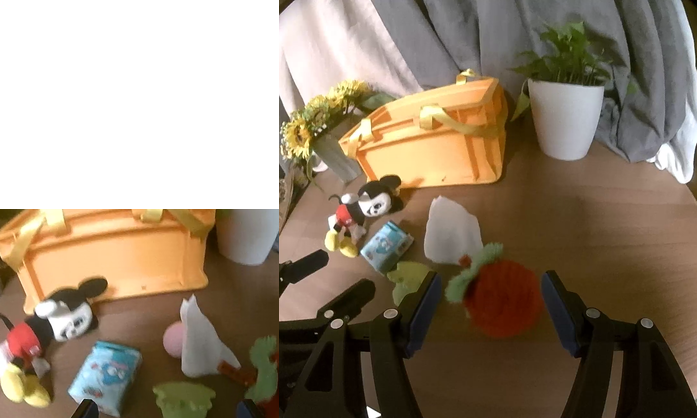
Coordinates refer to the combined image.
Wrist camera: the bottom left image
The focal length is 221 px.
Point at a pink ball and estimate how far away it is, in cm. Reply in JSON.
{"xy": [173, 341], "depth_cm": 22.4}
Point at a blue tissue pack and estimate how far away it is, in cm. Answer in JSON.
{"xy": [107, 376], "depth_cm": 19.7}
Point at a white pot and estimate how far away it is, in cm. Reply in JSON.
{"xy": [248, 223], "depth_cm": 31.1}
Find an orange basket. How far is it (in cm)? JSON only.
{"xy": [112, 251], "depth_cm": 25.2}
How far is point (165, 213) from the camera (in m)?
0.216
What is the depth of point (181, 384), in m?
0.197
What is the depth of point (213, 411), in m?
0.204
